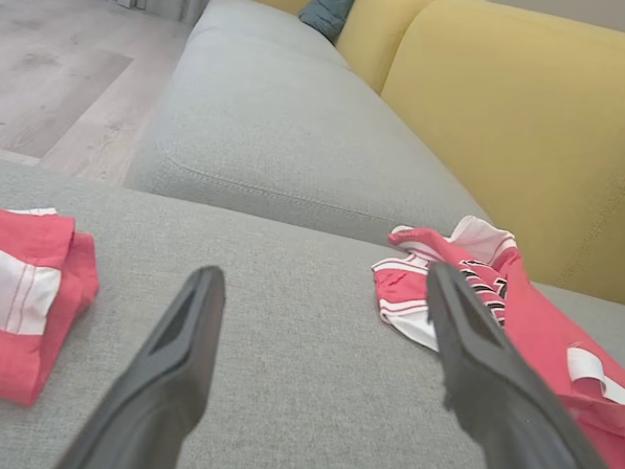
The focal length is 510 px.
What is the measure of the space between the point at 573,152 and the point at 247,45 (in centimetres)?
90.8

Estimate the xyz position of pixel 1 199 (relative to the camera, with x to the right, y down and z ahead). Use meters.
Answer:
(-0.233, -0.026, 0.383)

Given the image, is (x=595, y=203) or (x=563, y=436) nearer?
(x=563, y=436)

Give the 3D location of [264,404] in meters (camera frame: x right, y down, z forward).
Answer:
(-0.026, 0.092, 0.275)

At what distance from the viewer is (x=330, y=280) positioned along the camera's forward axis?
41.3cm

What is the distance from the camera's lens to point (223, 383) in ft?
0.915

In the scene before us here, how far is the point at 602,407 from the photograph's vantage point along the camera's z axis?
285mm

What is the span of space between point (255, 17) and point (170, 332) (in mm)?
2124

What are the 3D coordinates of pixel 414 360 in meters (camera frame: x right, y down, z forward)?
(0.070, 0.086, 0.348)

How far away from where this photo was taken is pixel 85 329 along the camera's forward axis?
0.929ft

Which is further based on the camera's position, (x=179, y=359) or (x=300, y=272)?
(x=300, y=272)

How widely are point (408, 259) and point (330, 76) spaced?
96.0 cm

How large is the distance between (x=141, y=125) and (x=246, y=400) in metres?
1.515

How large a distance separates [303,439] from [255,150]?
1.613ft

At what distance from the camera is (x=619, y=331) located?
1.683ft

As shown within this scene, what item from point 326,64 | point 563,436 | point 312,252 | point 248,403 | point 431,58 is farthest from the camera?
point 326,64

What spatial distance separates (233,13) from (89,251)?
185.8cm

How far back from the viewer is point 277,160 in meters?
0.696

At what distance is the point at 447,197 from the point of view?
81.0 centimetres

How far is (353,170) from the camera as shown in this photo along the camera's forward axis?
0.744m

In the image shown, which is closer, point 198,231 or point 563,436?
point 563,436

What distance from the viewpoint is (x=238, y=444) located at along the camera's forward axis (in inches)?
9.87

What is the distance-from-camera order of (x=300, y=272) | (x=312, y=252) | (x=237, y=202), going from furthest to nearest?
(x=237, y=202), (x=312, y=252), (x=300, y=272)
